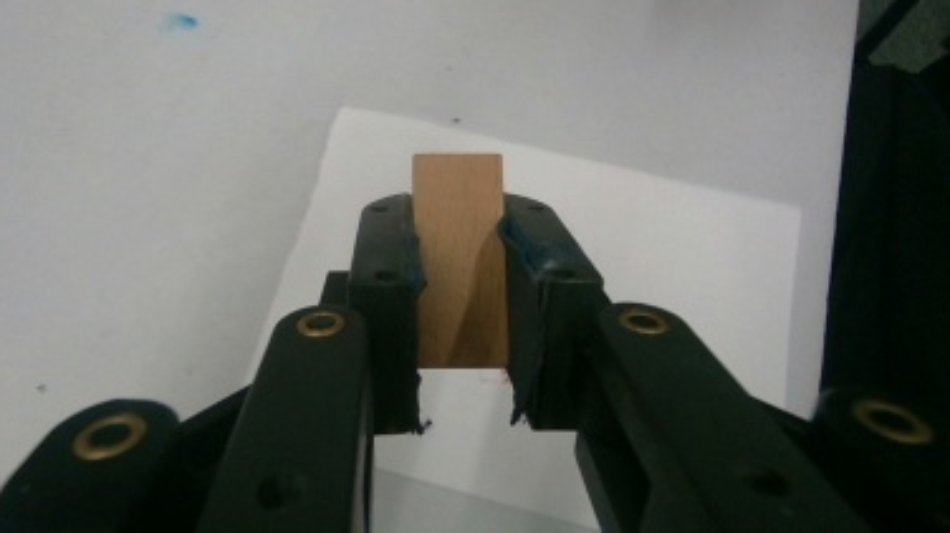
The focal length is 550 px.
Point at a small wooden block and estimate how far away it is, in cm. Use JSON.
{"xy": [456, 178], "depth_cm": 10.1}
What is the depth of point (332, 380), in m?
0.066
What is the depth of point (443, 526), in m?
0.143
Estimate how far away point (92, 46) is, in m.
0.195
